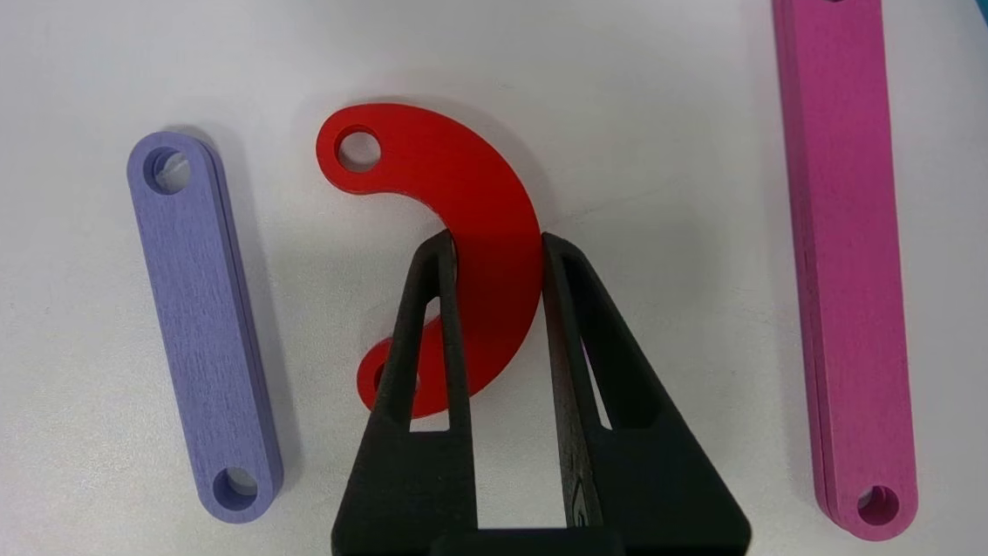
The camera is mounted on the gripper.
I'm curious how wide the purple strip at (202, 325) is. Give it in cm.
2.0 centimetres
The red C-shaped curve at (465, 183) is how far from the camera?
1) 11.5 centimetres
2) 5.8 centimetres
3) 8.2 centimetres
1
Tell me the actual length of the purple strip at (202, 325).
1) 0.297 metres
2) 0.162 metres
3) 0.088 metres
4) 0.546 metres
3
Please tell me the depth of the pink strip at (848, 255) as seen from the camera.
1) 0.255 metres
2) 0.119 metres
2
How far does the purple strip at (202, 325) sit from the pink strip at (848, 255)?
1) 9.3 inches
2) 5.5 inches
2
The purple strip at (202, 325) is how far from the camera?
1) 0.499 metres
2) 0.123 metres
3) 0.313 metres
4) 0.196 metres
2
